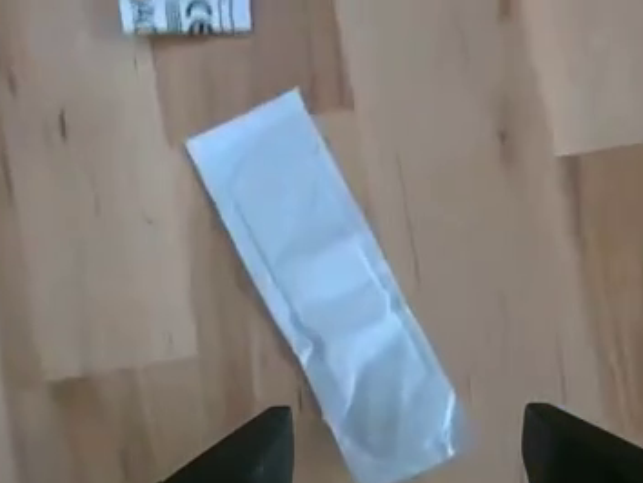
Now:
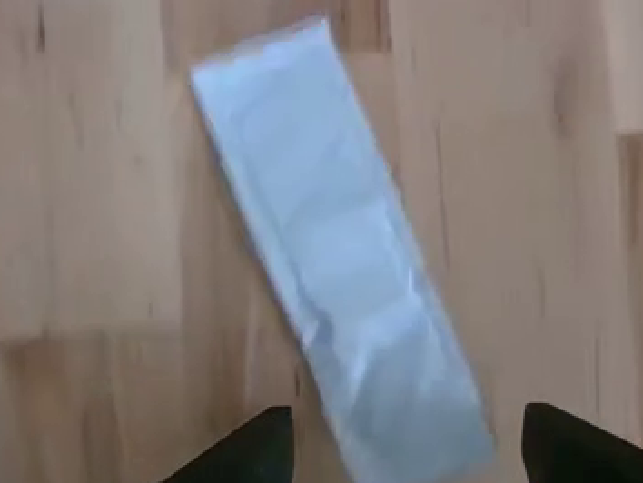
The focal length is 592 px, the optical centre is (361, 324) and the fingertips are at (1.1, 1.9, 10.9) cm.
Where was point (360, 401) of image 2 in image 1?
[353, 408]
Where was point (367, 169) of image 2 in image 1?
[342, 209]
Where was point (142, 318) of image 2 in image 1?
[163, 353]
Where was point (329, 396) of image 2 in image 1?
[327, 406]
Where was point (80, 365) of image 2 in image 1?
[115, 397]
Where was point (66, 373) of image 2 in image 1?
[104, 404]
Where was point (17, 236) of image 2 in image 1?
[55, 295]
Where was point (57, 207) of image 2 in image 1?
[86, 267]
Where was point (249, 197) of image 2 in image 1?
[244, 242]
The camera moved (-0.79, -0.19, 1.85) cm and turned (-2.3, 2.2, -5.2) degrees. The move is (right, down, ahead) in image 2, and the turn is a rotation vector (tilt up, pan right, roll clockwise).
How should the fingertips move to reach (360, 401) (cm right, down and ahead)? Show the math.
Match in image 1: (353, 408)
Lens distortion: small
Without the rotation = (353, 408) rotated by (2.3, -2.2, 5.2) degrees = (324, 382)
Parallax in x = 324 − 360 = -36 px
Pixels from centre = 324 − 361 = -37 px
Depth = (focal length × move right − pixels from centre × move ahead) / parallax = (592 × (-0.79) − (-37) × 1.85) / (-36) = (-467.68 − (-68.45)) / (-36) = -399.23 / (-36) = 11.1 cm
Right of the camera = (x − centre x) × depth / focal length = (360 − 361) × 11.1 / 592 = 0.0 cm
Down from the camera = (y − centre y) × depth / focal length = (401 − 324) × 11.1 / 592 = 1.4 cm
From the fingertips = (right, down, depth) − fingertips = (0.0, 1.4, 11.1) − (1.1, 1.9, 10.9) = (-1.1, -0.5, 0.2) cm
Between the fingers? yes
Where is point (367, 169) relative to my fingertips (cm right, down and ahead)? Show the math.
Match in image 1: (342, 209)
Lens distortion: small
Without the rotation = (342, 209) rotated by (2.3, -2.2, 5.2) degrees = (331, 182)
Parallax in x = 331 − 367 = -36 px
Pixels from centre = 331 − 361 = -30 px
Depth = (focal length × move right − pixels from centre × move ahead) / parallax = (592 × (-0.79) − (-30) × 1.85) / (-36) = (-467.68 − (-55.5)) / (-36) = -412.18 / (-36) = 11.4 cm
Right of the camera = (x − centre x) × depth / focal length = (367 − 361) × 11.4 / 592 = 0.1 cm
Down from the camera = (y − centre y) × depth / focal length = (169 − 324) × 11.4 / 592 = -3.0 cm
From the fingertips = (right, down, depth) − fingertips = (0.1, -3.0, 11.4) − (1.1, 1.9, 10.9) = (-1.0, -4.9, 0.5) cm
Between the fingers? no
